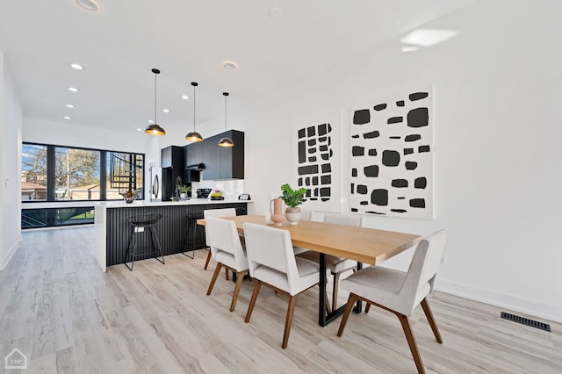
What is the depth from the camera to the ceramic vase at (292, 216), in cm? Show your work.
Opposite edges: (293, 207), (293, 224)
Real span across the line of sight ≈ 18.6 cm
Span in pixels = 224 - 207 = 17 px
Focal length ≈ 240 px
Depth = focal length · real span / span in pixels = 240 · 18.6 / 17 = 262.6 cm
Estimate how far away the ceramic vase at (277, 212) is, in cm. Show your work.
Opposite edges: (275, 197), (278, 226)
Real span across the line of sight ≈ 30.1 cm
Span in pixels = √((278 - 275)² + (226 - 197)²) = 29 px
Depth = focal length · real span / span in pixels = 240 · 30.1 / 29 = 249.1 cm
